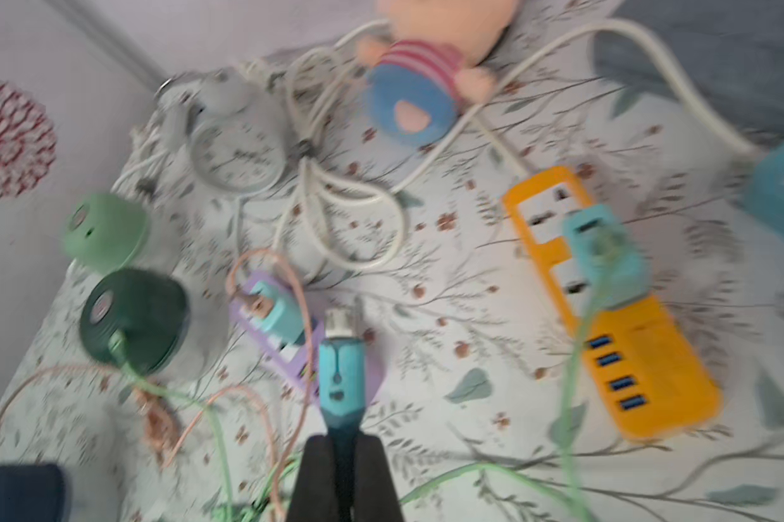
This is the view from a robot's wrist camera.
(1) How long is the teal plug at (596, 236), as best you can tell?
A: 5 centimeters
B: 10 centimeters
Solution: A
(2) The orange power strip at (655, 385) or the purple power strip at (283, 357), farther from camera?
A: the orange power strip
B: the purple power strip
Solution: B
(3) What's the distance between the orange power strip at (655, 385) and the teal plug at (596, 236)?
A: 8 centimeters
B: 2 centimeters
C: 4 centimeters
D: 1 centimeter
Solution: A
